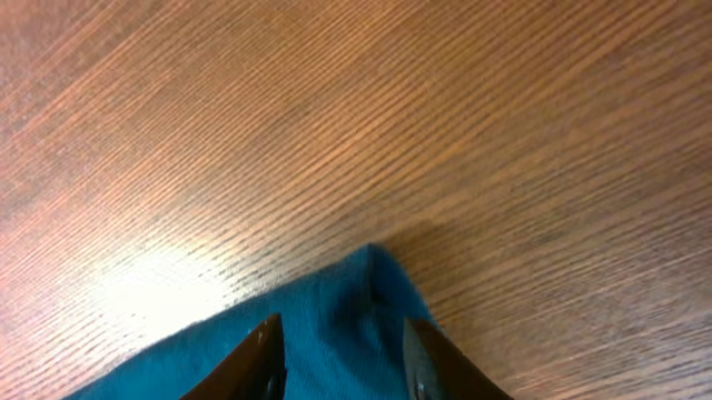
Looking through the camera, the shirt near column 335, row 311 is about 140 mm away.
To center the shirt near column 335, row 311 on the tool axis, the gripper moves 7 mm to the left and 27 mm down.
